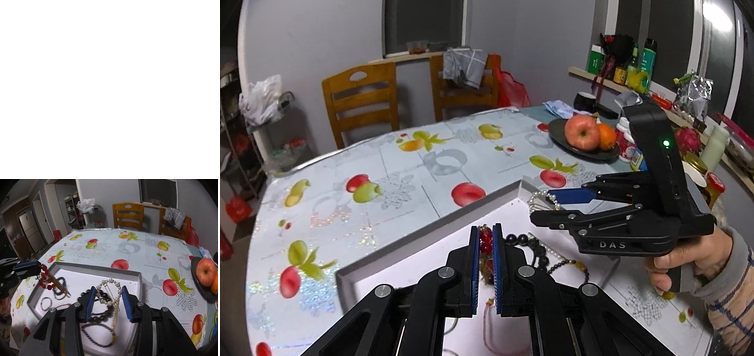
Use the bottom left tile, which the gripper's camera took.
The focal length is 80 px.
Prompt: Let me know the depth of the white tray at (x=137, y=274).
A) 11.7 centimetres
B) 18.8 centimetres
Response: B

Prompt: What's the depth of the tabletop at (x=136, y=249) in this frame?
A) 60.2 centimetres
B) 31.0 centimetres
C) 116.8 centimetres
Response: B

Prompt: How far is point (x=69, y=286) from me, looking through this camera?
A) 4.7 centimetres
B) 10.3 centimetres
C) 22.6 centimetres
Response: C

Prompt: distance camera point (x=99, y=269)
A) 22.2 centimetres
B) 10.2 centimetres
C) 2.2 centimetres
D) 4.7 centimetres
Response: A

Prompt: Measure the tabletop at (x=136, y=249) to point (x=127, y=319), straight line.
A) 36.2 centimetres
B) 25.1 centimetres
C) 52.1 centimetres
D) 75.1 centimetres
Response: B

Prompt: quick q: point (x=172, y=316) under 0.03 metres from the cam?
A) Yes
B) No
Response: B

